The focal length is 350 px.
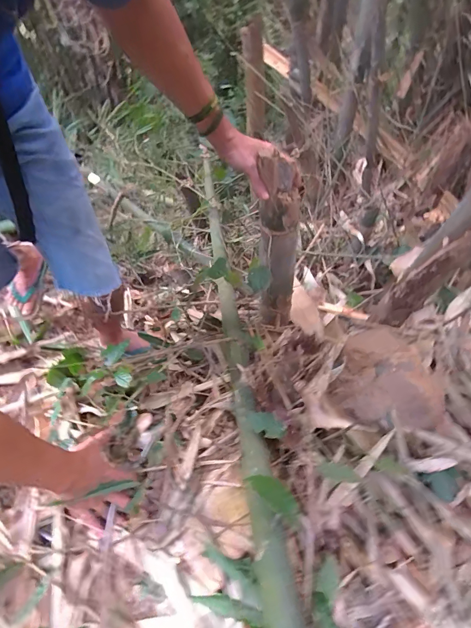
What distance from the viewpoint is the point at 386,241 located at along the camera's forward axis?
1318 mm

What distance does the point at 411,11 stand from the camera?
71.19 inches

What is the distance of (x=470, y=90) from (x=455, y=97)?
5.5 cm

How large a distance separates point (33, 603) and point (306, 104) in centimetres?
189.9

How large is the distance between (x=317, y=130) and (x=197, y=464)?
3.940ft

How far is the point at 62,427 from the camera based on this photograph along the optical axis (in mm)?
762

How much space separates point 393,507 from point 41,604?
0.61 metres

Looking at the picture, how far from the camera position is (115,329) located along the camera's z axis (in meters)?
1.03

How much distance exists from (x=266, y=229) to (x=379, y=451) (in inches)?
20.36

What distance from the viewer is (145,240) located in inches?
67.51

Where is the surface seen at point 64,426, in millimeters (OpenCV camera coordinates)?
(-377, 247, 765)

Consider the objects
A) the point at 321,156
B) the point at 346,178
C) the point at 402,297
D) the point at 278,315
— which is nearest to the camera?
the point at 402,297

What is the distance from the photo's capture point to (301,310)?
942 mm

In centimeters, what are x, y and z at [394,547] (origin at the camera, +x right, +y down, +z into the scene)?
(28.2, 41.3, 61.5)

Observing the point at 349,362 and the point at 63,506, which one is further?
the point at 349,362

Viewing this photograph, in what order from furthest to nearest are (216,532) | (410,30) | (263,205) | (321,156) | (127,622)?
(410,30) → (321,156) → (263,205) → (216,532) → (127,622)

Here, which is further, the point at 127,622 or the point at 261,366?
the point at 261,366

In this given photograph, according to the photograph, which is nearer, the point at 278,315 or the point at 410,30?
the point at 278,315

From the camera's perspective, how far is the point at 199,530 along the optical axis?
57.2 centimetres

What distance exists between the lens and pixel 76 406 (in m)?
0.77

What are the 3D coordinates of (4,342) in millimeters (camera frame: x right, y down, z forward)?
(-732, 91, 1102)

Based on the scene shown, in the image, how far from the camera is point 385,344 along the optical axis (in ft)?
2.69

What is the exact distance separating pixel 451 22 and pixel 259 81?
3.103 ft
